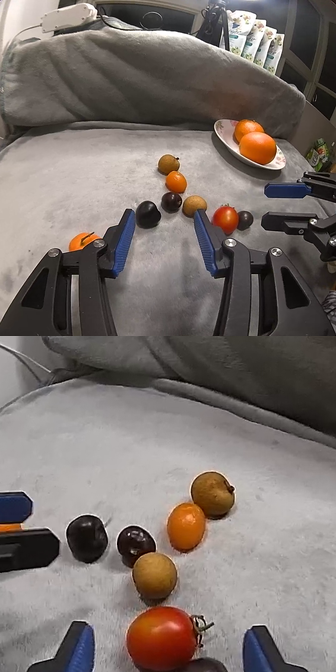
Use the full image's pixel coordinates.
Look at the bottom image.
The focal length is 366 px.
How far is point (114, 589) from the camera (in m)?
0.208
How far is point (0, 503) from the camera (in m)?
0.187
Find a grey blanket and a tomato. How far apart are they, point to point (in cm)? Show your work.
Grey blanket: at (281, 450), depth: about 27.7 cm
Tomato: at (163, 639), depth: about 15.8 cm
Difference across the image: about 14.9 cm
Depth difference = 27.7 - 15.8 = 11.9 cm
Total distance = sqrt(difference across the image^2 + depth difference^2) = sqrt(14.9^2 + 11.9^2) = 19.1 cm
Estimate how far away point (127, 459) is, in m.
0.296
